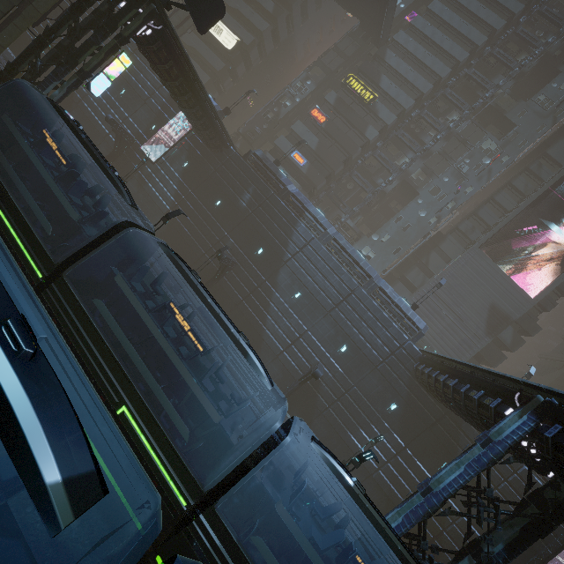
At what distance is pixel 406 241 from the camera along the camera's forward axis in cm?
3694

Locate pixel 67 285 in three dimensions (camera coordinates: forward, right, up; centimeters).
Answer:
(904, -688, -10)

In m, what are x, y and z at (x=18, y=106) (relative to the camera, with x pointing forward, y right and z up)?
(11.70, -10.95, 7.30)

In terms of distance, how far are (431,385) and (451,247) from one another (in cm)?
2475

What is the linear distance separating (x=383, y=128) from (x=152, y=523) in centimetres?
4378

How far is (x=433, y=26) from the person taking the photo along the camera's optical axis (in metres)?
37.1

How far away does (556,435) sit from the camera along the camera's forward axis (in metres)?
8.96

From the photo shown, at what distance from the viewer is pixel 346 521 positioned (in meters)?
8.66

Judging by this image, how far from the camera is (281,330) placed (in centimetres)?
2550

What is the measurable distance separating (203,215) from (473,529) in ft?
112

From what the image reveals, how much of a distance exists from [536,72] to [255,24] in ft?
135

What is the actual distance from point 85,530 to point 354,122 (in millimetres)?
43012

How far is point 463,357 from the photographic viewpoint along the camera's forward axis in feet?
108

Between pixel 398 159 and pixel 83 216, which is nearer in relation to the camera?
pixel 83 216

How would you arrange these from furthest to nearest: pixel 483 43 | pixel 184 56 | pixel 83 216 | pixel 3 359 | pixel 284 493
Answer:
pixel 483 43 → pixel 184 56 → pixel 83 216 → pixel 284 493 → pixel 3 359

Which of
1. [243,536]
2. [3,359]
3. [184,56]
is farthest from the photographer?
[184,56]

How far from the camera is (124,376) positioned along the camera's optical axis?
27.6 feet

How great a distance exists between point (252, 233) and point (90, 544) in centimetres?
2289

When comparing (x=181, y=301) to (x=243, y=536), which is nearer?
(x=243, y=536)

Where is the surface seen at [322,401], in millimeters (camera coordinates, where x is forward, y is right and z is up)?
(23984, 3410, -10156)

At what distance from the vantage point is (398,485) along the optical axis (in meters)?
22.3

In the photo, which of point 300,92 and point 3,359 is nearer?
point 3,359

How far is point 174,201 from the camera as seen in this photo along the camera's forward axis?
28578 millimetres
